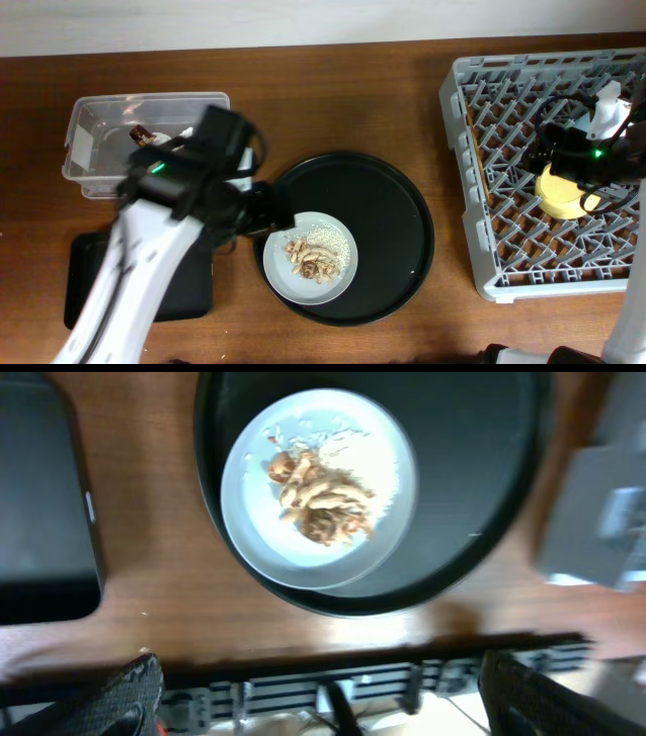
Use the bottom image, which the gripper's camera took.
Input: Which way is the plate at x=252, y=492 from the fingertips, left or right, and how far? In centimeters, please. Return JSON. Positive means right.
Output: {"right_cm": -6.5}
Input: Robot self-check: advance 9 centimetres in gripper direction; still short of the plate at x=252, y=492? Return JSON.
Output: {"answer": true}
